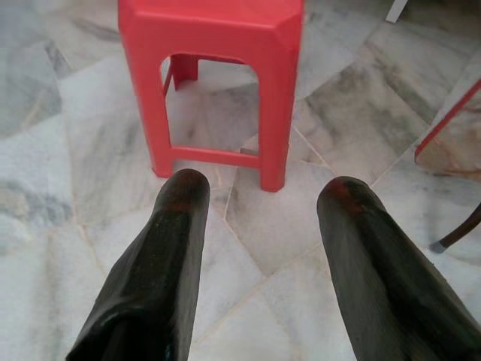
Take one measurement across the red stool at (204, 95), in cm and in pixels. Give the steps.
Real size ≈ 27.6 cm
Opposite edges: (137, 95), (293, 95)
Size in pixels = 293 − 137 = 156 px
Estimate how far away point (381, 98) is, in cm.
92.2
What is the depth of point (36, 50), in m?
0.980
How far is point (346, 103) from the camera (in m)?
0.914
